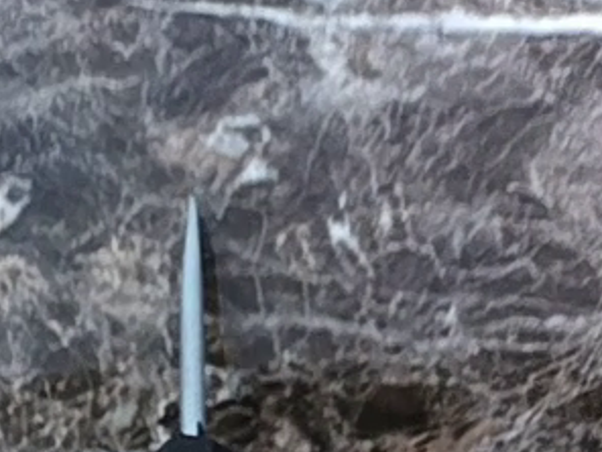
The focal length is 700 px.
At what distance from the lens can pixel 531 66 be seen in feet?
0.464

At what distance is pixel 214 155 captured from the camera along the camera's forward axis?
0.139m

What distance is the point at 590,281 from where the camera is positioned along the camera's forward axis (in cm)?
12.0

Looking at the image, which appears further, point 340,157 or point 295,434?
point 340,157

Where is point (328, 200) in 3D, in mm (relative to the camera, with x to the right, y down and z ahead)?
(5, -5, 132)

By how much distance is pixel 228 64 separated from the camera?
0.489ft

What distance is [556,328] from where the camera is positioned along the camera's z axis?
0.383 feet

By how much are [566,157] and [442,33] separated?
3.8 cm

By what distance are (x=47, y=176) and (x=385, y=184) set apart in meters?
0.070

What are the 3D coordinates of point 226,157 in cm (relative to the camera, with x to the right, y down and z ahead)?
(-1.5, -1.4, 13.8)

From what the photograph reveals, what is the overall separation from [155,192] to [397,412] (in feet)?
0.208

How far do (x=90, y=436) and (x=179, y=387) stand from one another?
0.061ft

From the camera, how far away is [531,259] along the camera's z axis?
123 millimetres

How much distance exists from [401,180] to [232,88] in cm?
4.1

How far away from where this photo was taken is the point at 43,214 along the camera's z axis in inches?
5.41

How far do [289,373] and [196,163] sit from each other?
4.7 centimetres

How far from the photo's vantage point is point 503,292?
121 mm

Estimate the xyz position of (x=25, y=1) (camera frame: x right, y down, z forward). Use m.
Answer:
(-0.070, -0.061, 0.168)

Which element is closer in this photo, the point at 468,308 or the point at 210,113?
the point at 468,308

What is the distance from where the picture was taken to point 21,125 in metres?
0.149

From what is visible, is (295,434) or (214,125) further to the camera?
(214,125)
